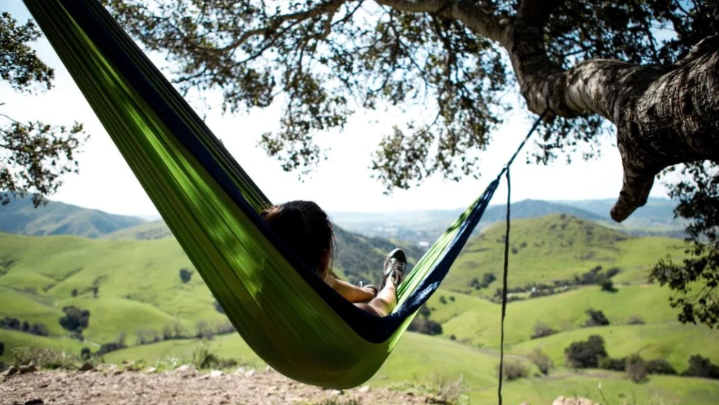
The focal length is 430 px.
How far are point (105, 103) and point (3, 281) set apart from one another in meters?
79.1

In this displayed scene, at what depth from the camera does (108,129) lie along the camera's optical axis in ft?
5.87

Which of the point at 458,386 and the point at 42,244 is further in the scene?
the point at 42,244

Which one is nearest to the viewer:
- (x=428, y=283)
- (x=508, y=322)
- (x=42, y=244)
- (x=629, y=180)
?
(x=629, y=180)

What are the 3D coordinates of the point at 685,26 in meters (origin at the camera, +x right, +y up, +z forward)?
(2.54, 1.37, 3.32)

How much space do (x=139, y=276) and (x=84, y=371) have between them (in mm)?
74690

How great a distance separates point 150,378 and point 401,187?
357 cm

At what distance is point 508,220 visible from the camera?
221cm

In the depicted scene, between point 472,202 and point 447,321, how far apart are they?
5915cm

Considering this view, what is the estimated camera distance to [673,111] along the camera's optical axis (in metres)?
1.22

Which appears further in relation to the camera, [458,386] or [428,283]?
[458,386]

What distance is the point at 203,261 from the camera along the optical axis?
1675 millimetres

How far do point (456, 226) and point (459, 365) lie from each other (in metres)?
35.8

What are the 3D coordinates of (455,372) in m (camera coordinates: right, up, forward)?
(7.46, -13.18, 33.16)

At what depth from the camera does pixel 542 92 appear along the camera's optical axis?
2307mm

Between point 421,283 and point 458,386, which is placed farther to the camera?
point 458,386

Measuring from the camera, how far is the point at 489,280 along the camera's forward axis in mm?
78438

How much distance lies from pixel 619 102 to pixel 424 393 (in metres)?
3.48

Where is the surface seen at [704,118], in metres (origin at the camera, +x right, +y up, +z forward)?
(0.88, 0.22, 1.09)

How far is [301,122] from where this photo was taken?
17.8 ft

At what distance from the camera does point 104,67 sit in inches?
67.7

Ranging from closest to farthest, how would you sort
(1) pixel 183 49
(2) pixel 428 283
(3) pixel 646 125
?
1. (3) pixel 646 125
2. (2) pixel 428 283
3. (1) pixel 183 49

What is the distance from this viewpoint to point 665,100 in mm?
1258
